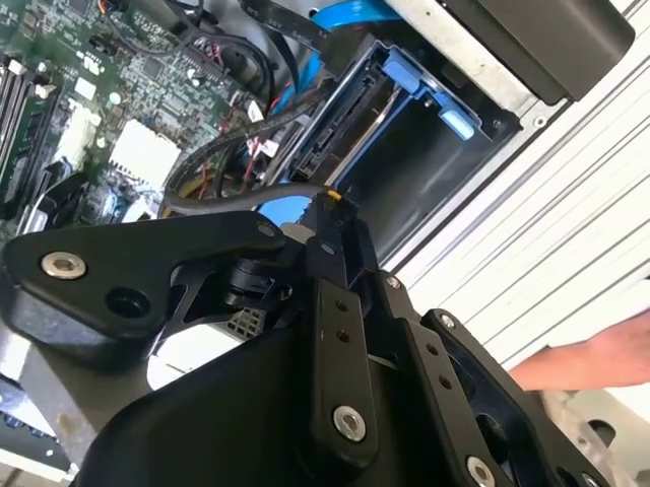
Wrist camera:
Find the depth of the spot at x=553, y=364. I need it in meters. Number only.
0.569
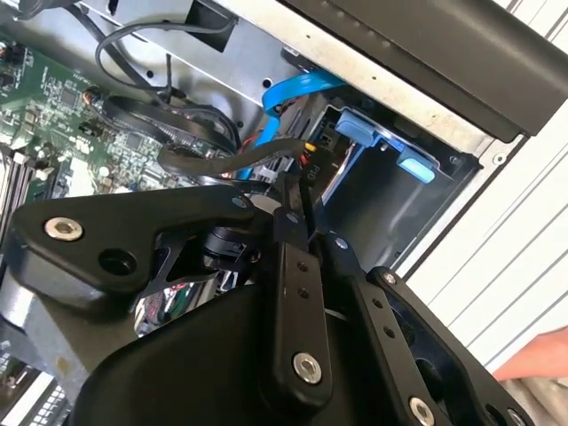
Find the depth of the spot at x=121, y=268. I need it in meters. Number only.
0.073
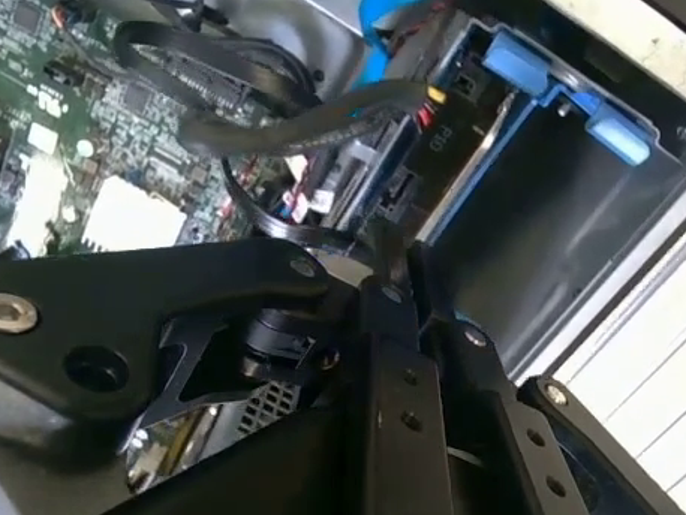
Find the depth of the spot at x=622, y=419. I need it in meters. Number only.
0.364
